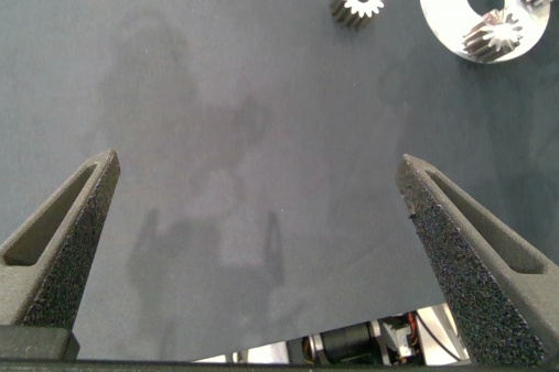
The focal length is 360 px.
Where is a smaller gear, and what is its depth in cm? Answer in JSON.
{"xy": [494, 36], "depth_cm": 33.9}
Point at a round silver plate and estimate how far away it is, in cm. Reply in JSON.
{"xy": [452, 18], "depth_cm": 36.3}
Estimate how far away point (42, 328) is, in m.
0.062
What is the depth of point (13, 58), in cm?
31.1
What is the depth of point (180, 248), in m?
0.312
